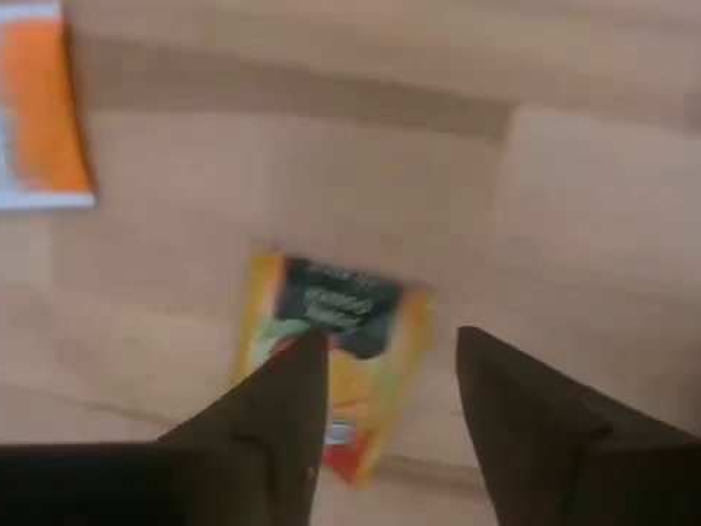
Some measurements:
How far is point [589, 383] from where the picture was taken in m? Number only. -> 0.163
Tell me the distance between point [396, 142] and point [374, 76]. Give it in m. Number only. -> 0.021
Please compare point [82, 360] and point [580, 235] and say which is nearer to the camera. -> point [580, 235]
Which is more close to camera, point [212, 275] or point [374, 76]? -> point [374, 76]
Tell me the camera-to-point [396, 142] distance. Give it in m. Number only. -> 0.149
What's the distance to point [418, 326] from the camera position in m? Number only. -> 0.165
